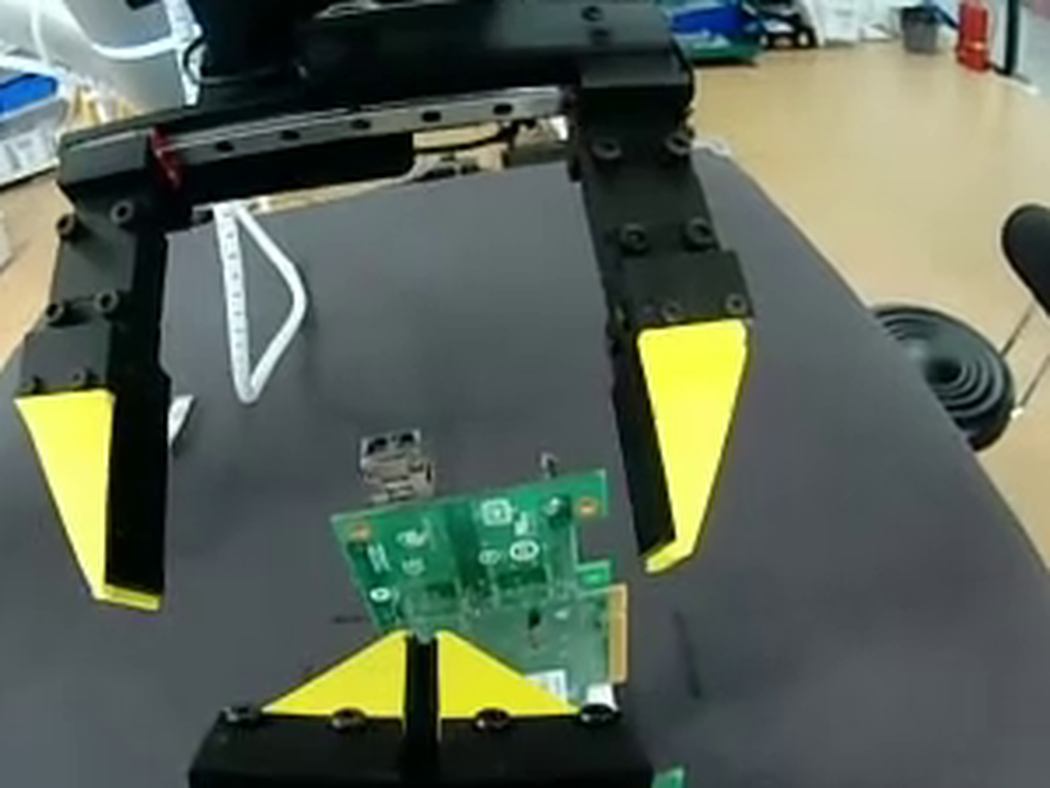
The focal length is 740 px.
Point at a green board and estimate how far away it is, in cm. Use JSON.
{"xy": [491, 572], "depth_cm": 18.2}
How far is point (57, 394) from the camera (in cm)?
12.1
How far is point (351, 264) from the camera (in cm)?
58.8
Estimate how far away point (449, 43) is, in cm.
13.7
